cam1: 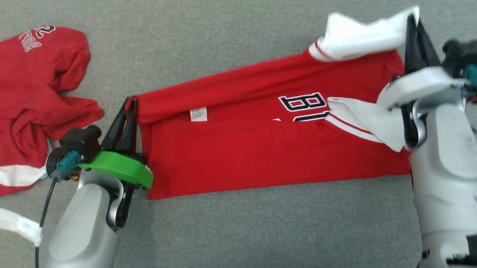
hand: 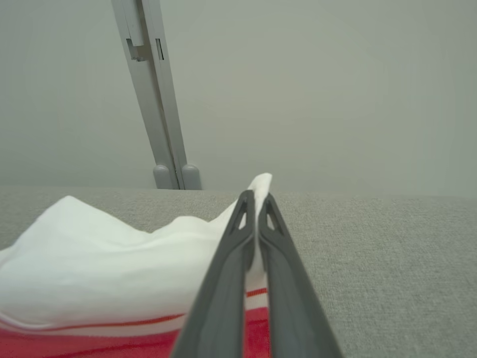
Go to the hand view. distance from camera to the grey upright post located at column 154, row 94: 496 mm
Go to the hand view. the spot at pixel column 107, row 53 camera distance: 455 mm
